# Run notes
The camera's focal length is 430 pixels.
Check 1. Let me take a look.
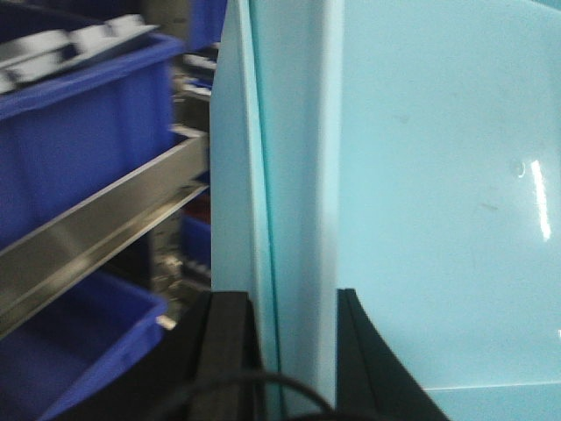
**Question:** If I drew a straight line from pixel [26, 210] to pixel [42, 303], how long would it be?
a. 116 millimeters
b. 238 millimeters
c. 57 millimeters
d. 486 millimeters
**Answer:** a. 116 millimeters

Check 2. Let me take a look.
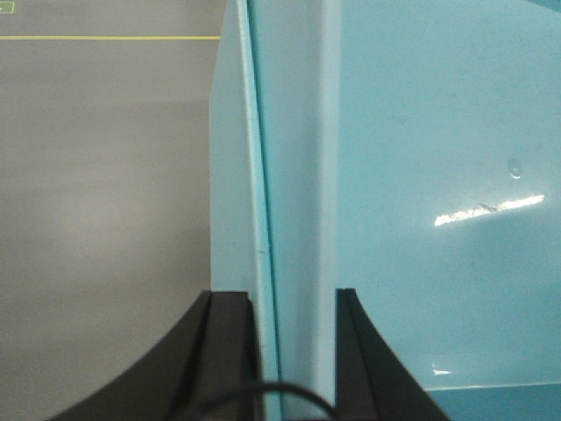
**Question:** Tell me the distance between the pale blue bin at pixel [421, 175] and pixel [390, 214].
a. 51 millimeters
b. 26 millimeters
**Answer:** b. 26 millimeters

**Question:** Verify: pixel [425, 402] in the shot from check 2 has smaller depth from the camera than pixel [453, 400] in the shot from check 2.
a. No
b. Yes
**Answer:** b. Yes

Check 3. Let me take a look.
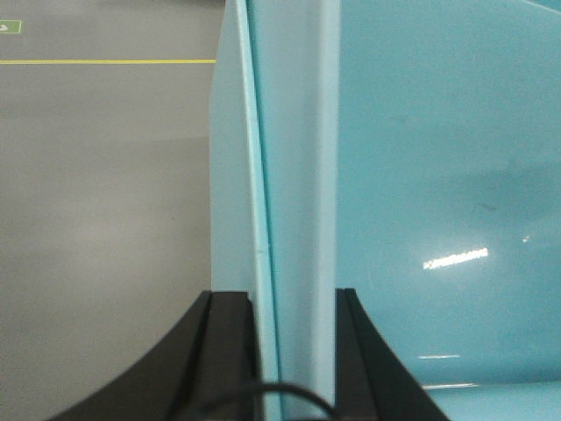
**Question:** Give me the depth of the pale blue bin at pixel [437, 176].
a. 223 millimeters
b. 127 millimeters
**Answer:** a. 223 millimeters

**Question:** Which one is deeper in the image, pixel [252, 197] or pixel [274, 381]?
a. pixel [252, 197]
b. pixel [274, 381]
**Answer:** a. pixel [252, 197]

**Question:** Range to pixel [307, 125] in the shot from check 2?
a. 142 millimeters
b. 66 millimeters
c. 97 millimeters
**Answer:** c. 97 millimeters

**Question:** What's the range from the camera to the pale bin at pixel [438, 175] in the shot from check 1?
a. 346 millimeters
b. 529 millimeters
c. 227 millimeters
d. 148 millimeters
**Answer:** c. 227 millimeters

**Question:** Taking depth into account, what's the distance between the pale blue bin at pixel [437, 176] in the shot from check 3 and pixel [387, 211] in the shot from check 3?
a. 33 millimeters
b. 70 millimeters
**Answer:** a. 33 millimeters

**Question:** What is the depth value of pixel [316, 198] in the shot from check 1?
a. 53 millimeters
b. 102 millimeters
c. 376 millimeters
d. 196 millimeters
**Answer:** b. 102 millimeters

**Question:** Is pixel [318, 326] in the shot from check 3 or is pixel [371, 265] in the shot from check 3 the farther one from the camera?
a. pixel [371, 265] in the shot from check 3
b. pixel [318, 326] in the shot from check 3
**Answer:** a. pixel [371, 265] in the shot from check 3

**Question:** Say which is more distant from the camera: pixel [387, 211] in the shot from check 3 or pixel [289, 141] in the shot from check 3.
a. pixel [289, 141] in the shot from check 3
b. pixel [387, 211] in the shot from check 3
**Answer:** b. pixel [387, 211] in the shot from check 3

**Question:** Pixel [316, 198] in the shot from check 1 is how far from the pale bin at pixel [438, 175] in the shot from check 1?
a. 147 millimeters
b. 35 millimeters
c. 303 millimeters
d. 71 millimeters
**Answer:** a. 147 millimeters

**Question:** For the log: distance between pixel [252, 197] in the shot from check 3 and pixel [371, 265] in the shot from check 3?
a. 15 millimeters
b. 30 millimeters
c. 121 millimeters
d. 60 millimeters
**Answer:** c. 121 millimeters

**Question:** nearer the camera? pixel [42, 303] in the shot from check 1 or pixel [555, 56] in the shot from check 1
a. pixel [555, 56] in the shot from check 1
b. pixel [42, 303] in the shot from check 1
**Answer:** a. pixel [555, 56] in the shot from check 1

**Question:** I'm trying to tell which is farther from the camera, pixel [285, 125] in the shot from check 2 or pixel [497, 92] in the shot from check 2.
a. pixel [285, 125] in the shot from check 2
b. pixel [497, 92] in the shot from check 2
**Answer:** b. pixel [497, 92] in the shot from check 2

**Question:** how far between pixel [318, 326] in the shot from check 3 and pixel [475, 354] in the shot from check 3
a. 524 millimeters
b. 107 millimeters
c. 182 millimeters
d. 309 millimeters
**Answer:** c. 182 millimeters

